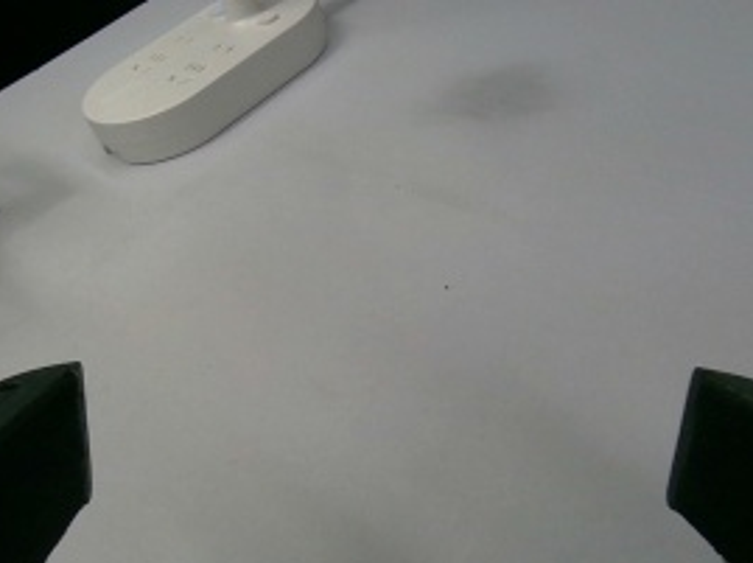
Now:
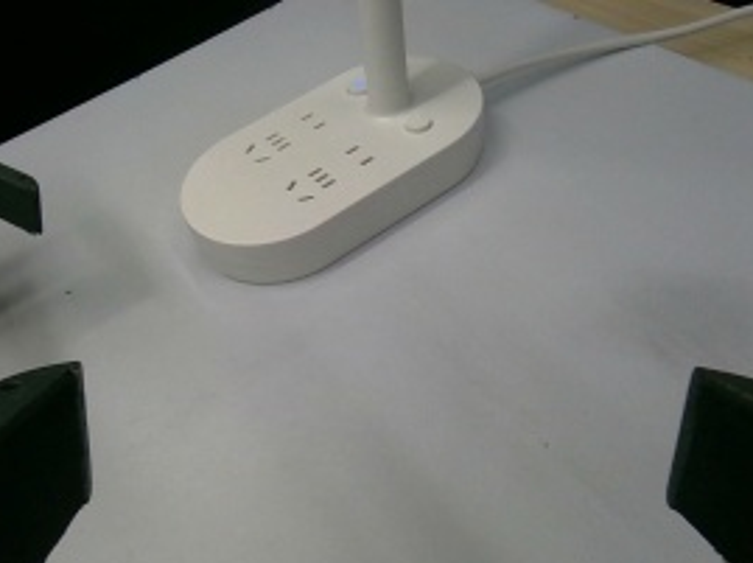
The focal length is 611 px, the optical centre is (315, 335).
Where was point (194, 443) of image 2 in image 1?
[119, 268]
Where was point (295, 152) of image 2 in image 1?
[171, 60]
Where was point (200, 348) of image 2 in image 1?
[116, 212]
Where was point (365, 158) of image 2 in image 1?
[227, 48]
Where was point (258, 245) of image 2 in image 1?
[150, 116]
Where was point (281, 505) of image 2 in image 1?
[196, 281]
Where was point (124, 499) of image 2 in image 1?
[65, 317]
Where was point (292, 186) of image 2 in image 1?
[172, 78]
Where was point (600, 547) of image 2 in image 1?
[444, 231]
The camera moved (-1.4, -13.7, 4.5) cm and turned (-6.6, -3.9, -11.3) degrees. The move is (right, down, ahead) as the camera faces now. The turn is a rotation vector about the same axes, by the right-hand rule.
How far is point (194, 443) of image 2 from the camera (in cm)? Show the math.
In image 1: (119, 268)
Lens distortion: small
Without the rotation = (119, 268) rotated by (6.6, 3.9, 11.3) degrees = (184, 164)
Shift in y = 164 - 443 = -279 px
Pixels from centre = 164 - 335 = -171 px
Depth = (focal length · move down - pixels from centre · move ahead) / shift = (611 · (-13.7) - (-171) · 4.5) / (-279) = (-8370.7 - (-769.5)) / (-279) = -7601.2 / (-279) = 27.2 cm
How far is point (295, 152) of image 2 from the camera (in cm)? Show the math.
In image 1: (171, 60)
Lens distortion: small
Without the rotation = (171, 60) rotated by (6.6, 3.9, 11.3) degrees = (273, -46)
Shift in y = -46 - 152 = -198 px
Pixels from centre = -46 - 335 = -381 px
Depth = (focal length · move down - pixels from centre · move ahead) / shift = (611 · (-13.7) - (-381) · 4.5) / (-198) = (-8370.7 - (-1714.5)) / (-198) = -6656.2 / (-198) = 33.6 cm
